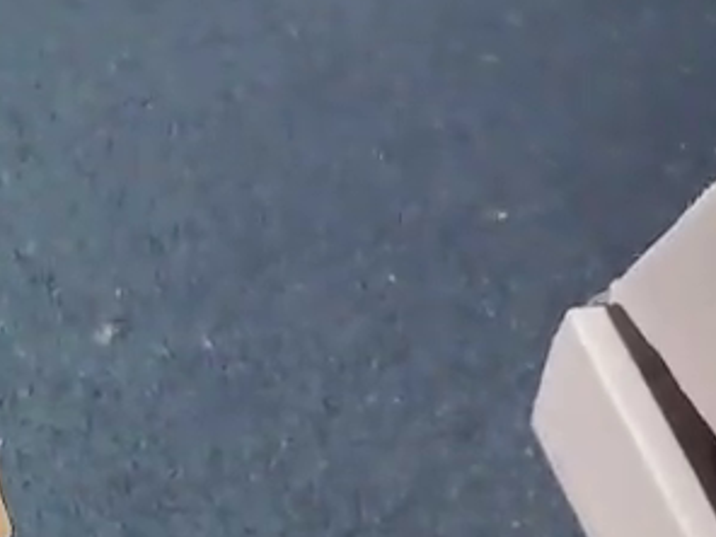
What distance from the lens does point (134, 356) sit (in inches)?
11.63

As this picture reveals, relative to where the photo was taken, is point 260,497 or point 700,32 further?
point 700,32

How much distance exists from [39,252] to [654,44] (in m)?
0.156

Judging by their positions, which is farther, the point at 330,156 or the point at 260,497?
the point at 330,156

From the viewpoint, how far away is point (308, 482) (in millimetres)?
285

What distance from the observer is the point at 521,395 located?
11.39 inches

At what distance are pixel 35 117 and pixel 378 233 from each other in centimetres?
9.0

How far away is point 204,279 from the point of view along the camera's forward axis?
30.1 cm

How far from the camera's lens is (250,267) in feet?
0.989

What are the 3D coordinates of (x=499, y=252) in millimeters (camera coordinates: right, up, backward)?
(32, 4, -300)

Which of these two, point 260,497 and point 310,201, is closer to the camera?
point 260,497

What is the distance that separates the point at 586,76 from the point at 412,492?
108mm

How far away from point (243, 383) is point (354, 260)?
38mm

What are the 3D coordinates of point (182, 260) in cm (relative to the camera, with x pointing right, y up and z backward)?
(-4.0, 0.2, -30.3)

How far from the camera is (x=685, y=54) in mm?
315

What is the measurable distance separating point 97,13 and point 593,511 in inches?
6.76

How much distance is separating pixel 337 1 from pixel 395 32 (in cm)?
1.7

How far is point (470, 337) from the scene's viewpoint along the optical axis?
0.294 meters

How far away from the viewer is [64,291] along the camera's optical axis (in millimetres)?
301

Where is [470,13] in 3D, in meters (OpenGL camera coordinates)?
(0.027, 0.062, -0.321)

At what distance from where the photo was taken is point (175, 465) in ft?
0.942
